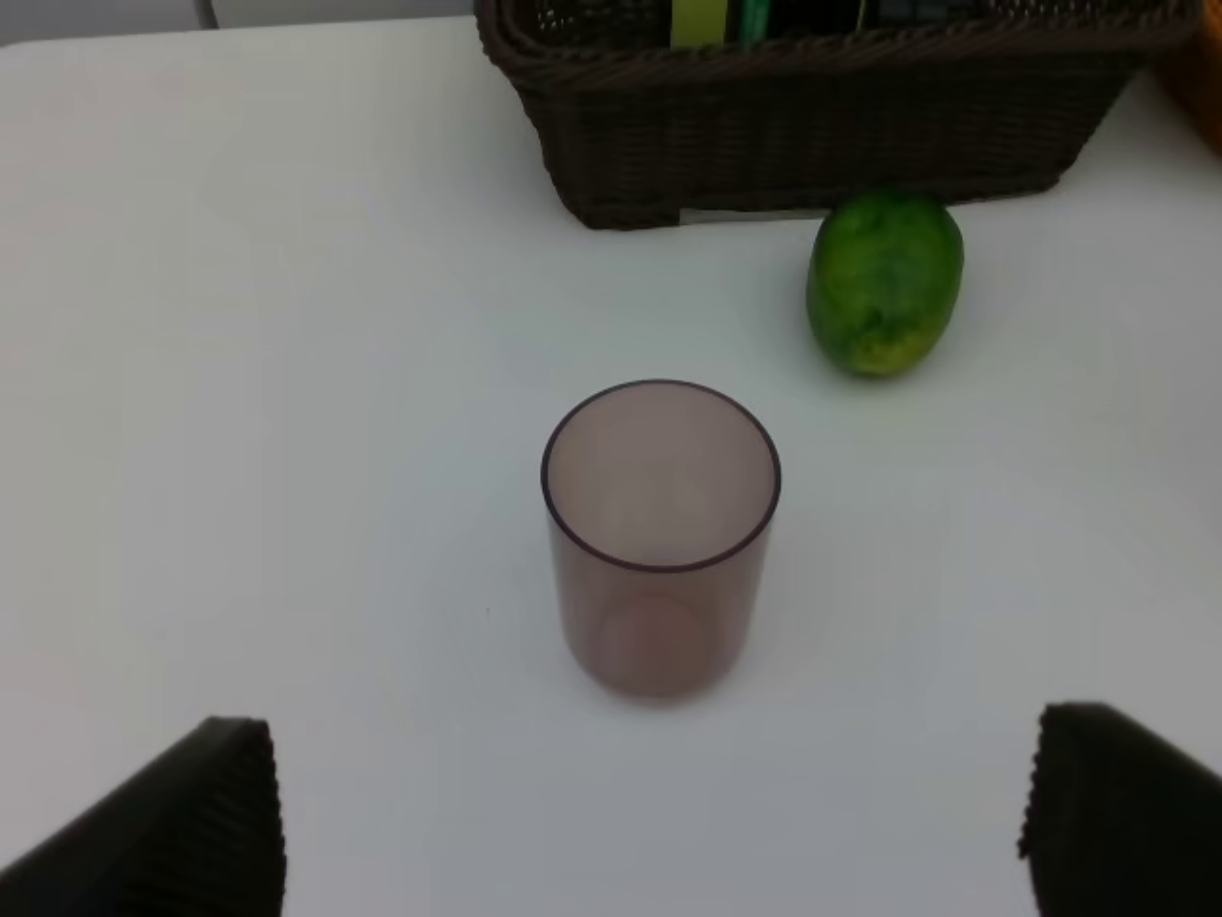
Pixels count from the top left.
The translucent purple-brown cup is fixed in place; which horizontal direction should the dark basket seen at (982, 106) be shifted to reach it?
left
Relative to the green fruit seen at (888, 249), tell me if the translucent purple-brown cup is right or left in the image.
left
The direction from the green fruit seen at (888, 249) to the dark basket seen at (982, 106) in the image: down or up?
up
